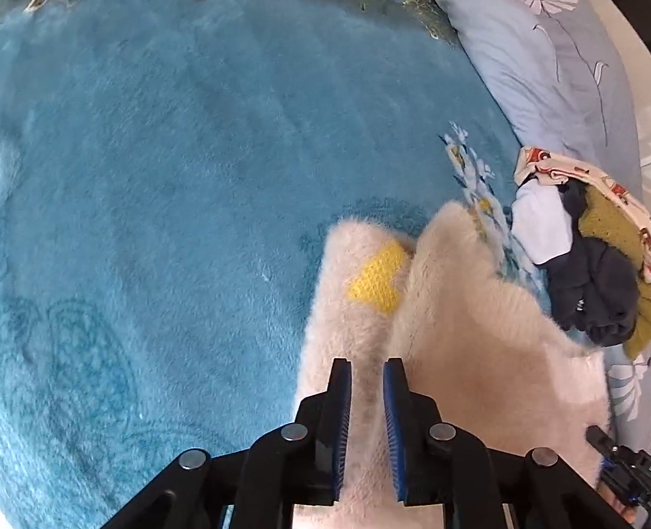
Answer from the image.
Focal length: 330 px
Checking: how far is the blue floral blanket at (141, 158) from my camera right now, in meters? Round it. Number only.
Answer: 0.16
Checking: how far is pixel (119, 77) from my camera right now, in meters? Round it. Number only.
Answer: 0.16
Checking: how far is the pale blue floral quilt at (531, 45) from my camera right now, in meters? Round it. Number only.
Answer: 0.41
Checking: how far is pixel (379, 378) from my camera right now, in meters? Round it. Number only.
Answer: 0.14
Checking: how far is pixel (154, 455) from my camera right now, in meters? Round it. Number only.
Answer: 0.12
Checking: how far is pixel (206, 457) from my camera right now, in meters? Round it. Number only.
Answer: 0.07
